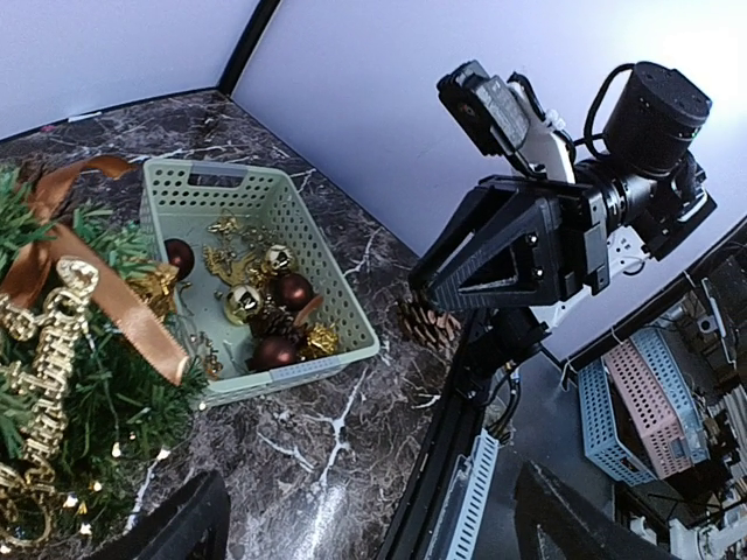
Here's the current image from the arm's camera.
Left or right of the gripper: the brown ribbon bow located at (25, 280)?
Left
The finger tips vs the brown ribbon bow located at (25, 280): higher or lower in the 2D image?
Lower
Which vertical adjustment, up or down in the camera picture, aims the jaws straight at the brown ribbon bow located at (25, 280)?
Up
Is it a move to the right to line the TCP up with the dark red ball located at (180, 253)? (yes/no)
No
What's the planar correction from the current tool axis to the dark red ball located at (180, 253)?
Left: 8.1 inches; down: 2.0 inches
